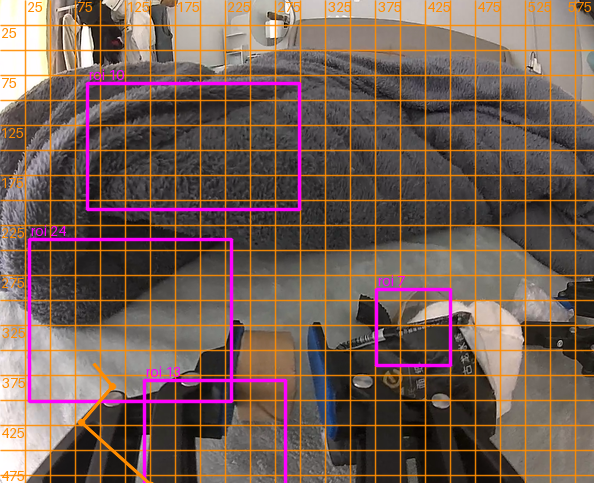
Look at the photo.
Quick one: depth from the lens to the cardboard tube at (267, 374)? 3.4 inches.
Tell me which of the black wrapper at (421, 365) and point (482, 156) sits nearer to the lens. The black wrapper at (421, 365).
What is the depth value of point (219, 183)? 5.4 inches.
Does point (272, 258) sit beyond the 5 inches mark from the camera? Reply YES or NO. YES.
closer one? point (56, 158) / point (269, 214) Point (56, 158).
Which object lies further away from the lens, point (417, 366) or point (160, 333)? Point (160, 333).
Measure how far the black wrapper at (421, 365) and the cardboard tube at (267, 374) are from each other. 2.3 inches.
